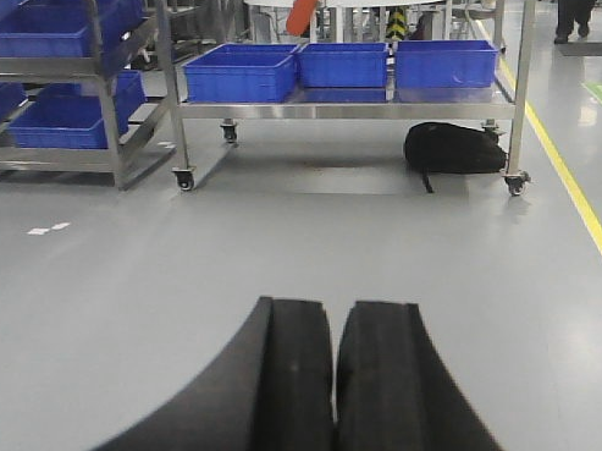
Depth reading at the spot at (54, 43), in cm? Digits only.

247

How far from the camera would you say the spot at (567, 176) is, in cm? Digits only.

267

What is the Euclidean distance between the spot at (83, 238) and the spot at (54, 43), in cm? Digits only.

84

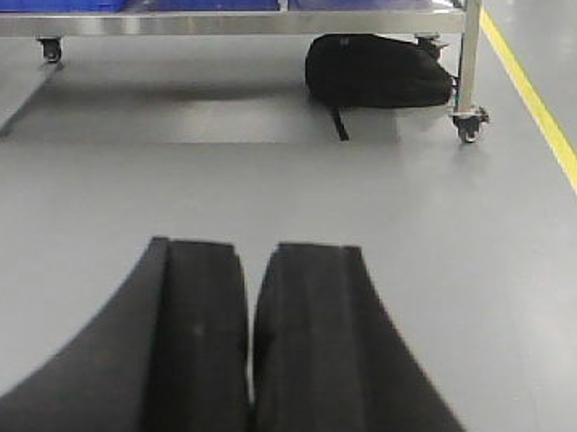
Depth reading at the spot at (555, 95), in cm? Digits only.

263

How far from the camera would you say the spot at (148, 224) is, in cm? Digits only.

188

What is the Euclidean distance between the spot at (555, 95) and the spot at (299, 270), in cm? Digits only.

270

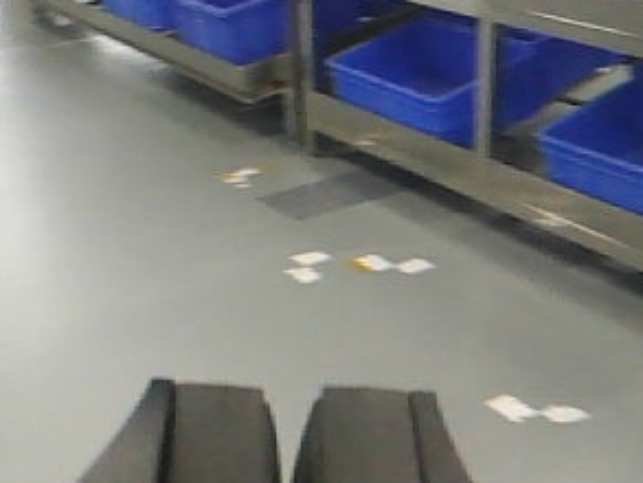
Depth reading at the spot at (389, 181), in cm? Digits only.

257

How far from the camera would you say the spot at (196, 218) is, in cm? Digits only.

238

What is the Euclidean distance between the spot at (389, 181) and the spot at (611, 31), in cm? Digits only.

80

